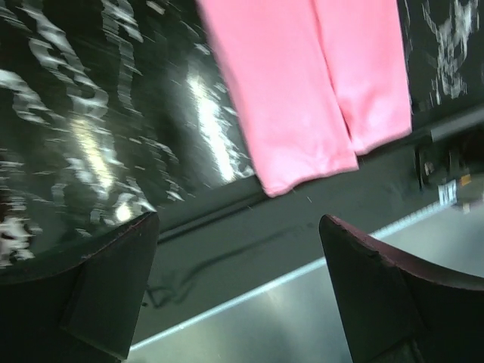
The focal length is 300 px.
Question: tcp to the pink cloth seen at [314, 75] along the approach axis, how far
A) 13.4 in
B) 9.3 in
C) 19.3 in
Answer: B)

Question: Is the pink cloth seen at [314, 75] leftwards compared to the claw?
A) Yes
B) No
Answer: B)

